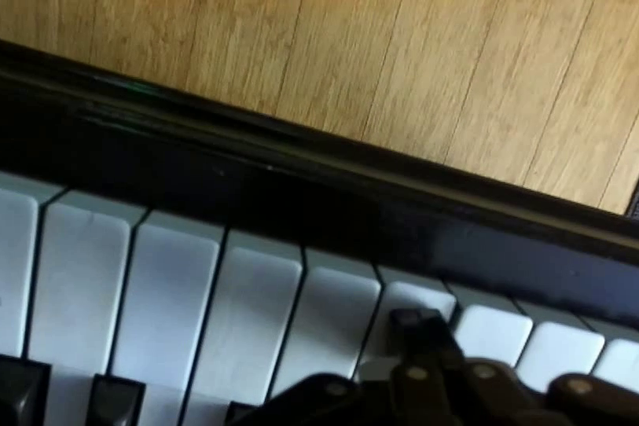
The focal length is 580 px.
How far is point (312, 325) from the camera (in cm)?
16.1
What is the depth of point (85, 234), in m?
0.149
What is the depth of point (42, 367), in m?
0.163
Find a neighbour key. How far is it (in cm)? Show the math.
Location: (492, 333)
Endpoints: (455, 318), (527, 339)
Size in the image = sqrt((527 - 455)^2 + (339 - 318)^2) = 75 px
Physical size ≈ 2.2 cm
Distance = focal length * physical size / size in the image = 580 * 2.2 / 75 = 17.0 cm
